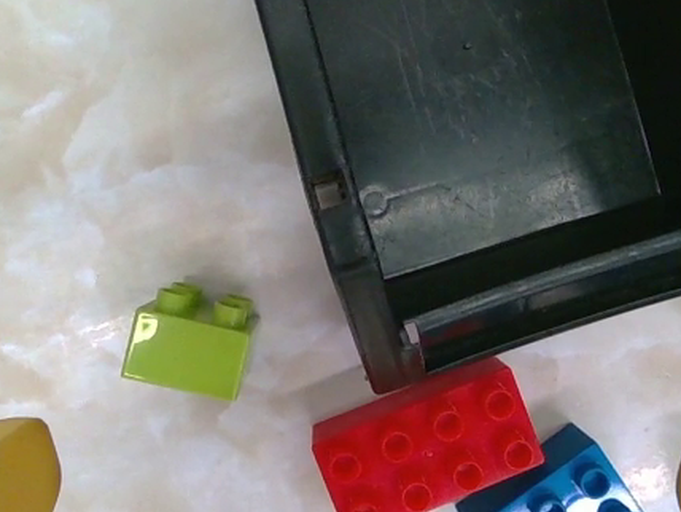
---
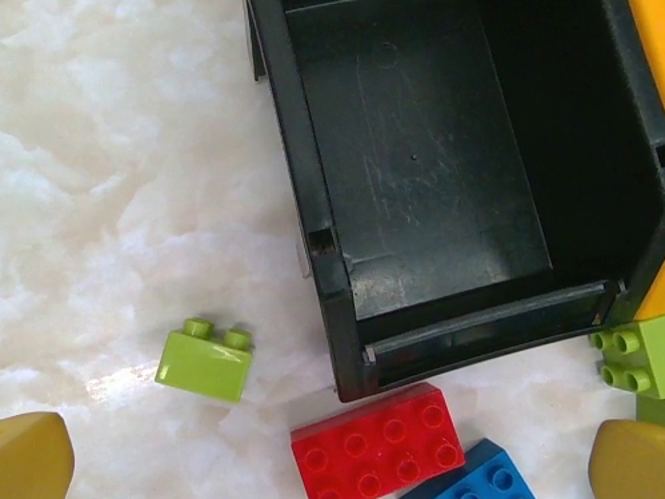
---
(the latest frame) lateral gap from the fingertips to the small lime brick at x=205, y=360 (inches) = left: 1.8
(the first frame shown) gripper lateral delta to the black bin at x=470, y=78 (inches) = right: 1.3
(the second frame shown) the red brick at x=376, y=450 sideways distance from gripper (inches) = right: 0.7
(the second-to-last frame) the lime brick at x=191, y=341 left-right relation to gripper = left
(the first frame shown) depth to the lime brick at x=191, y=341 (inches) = 6.6
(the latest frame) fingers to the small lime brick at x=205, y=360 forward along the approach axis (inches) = 3.4
